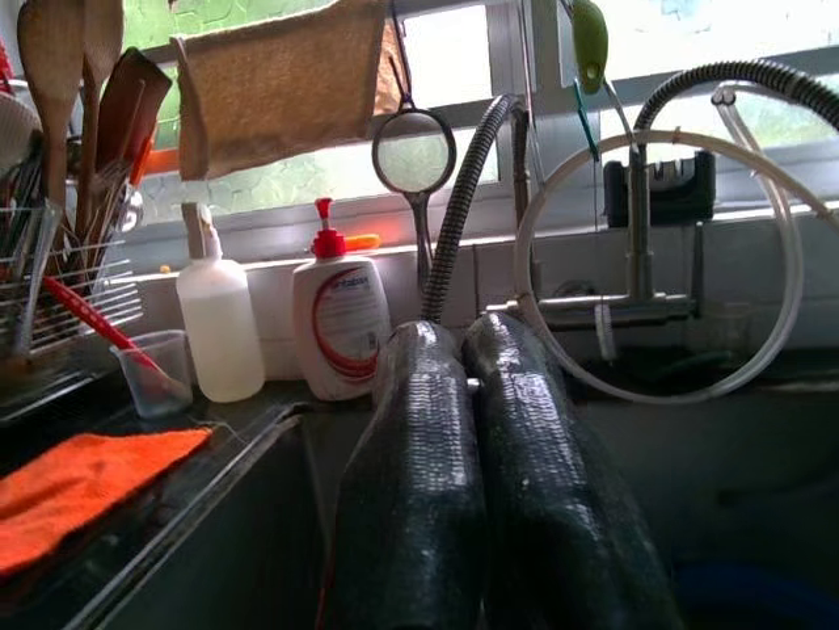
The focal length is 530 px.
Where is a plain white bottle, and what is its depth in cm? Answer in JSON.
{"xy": [218, 323], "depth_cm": 52.6}
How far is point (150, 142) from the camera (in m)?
0.52
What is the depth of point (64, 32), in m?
0.43
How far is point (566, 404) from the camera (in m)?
0.07
